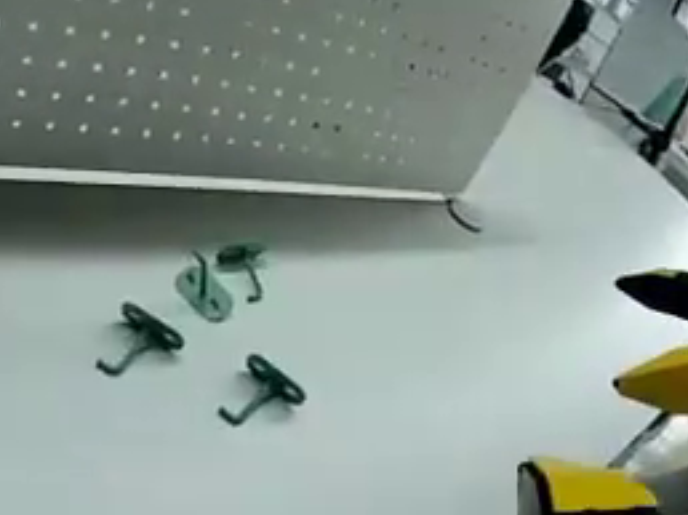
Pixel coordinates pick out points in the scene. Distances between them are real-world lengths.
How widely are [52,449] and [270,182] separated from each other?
334mm

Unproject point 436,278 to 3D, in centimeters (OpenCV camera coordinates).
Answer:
(9.1, 2.1, 55.0)

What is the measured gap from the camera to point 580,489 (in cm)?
9.9

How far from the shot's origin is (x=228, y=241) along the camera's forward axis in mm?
442

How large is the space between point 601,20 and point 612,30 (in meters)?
0.242

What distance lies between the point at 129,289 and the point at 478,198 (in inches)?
20.62

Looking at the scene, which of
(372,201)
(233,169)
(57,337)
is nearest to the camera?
(57,337)

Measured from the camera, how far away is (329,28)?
1.411 ft

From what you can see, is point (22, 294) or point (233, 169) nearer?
point (22, 294)

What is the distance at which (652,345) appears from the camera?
27.16 inches

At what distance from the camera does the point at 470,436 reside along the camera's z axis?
408 millimetres

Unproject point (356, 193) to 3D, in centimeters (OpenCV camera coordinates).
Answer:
(1.3, -6.7, 59.8)

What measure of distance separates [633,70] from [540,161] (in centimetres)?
438.0

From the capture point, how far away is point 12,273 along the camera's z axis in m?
0.314

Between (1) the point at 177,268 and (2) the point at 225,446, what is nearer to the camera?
(2) the point at 225,446

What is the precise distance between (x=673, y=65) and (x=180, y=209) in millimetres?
5241

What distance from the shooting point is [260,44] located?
16.05 inches

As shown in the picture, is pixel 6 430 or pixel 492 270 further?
pixel 492 270

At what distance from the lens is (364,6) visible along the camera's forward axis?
431 mm

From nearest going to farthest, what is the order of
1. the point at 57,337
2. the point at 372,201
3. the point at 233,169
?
the point at 57,337, the point at 233,169, the point at 372,201

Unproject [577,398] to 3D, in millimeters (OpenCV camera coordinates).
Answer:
(235, 138, 511)

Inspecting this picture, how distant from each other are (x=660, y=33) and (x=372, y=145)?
5.120m

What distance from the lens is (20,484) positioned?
22.6cm
